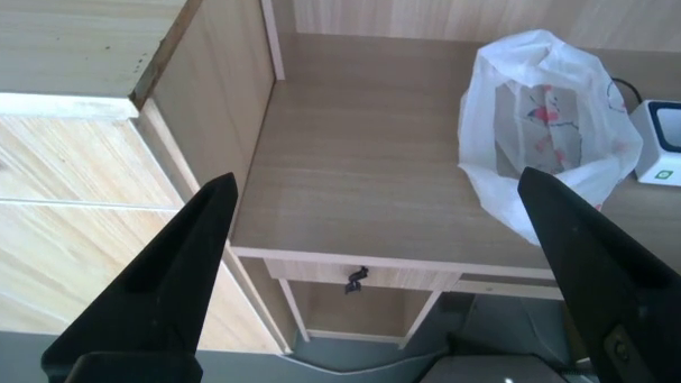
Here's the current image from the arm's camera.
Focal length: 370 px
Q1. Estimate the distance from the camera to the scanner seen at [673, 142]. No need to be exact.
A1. 500 mm

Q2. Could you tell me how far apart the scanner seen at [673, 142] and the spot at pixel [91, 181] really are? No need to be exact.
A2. 694 mm

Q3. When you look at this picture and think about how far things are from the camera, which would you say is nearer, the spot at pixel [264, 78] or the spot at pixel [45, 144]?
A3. the spot at pixel [45, 144]

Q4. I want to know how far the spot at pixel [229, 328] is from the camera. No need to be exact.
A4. 779 mm

